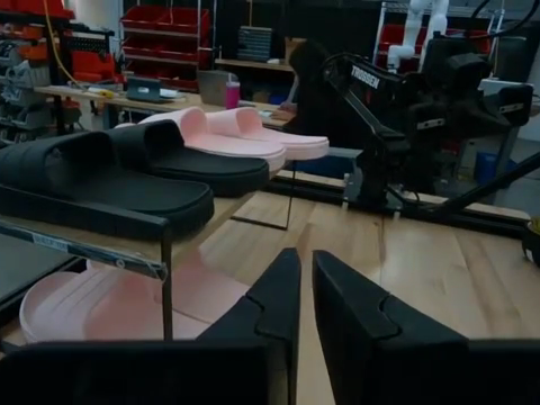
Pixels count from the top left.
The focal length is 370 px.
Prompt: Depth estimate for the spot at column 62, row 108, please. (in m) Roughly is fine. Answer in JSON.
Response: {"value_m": 3.04}

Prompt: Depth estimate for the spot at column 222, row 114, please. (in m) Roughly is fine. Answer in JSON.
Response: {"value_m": 0.56}

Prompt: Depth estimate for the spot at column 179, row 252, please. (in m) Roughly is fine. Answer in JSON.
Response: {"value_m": 0.28}

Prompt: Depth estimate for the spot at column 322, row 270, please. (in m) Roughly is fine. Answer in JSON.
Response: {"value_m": 0.09}

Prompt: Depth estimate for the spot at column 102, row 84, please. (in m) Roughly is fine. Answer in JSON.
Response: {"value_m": 2.68}

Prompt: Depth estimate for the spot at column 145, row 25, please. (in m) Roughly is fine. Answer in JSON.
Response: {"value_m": 4.78}

